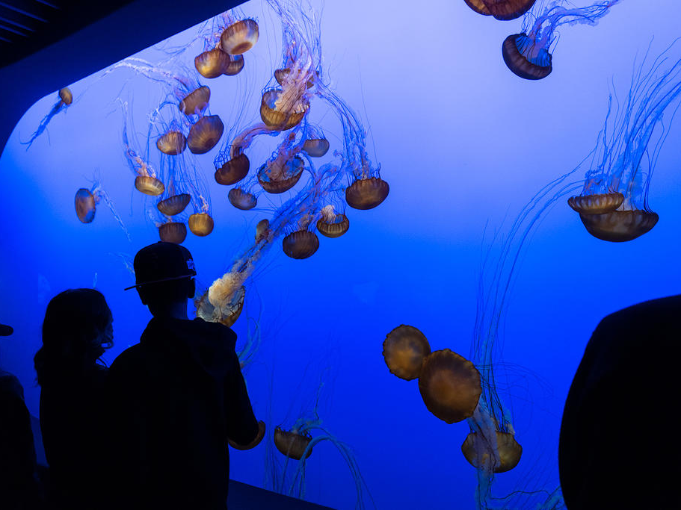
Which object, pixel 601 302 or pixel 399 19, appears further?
pixel 399 19

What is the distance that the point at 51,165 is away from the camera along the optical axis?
12.3 ft

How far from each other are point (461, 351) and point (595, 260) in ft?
1.95

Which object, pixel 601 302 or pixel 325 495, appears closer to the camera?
pixel 601 302

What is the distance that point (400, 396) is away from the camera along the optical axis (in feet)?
6.78

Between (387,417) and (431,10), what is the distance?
172cm

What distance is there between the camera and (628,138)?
1642 mm

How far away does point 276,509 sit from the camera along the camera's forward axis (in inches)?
93.7

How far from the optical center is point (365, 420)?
215cm

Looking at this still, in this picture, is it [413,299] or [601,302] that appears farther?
[413,299]

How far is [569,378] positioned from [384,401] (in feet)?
2.45

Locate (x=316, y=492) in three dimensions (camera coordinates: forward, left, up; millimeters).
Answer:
(2278, 109, -1088)

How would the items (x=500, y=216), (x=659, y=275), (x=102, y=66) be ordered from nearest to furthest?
(x=659, y=275) < (x=500, y=216) < (x=102, y=66)

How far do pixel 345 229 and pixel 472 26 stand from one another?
1.00 metres

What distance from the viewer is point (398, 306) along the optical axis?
2.11 metres

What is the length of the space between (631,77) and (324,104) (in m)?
1.26

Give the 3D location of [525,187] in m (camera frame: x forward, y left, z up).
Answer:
(1.82, -0.68, 0.25)

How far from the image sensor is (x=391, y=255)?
2.14m

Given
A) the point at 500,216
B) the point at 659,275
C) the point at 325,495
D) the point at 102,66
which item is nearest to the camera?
the point at 659,275

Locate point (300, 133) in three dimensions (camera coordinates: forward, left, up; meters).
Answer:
(2.42, 0.20, 0.59)

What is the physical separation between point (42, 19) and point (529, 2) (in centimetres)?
259

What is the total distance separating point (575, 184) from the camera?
1.74m

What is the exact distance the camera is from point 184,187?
2934mm
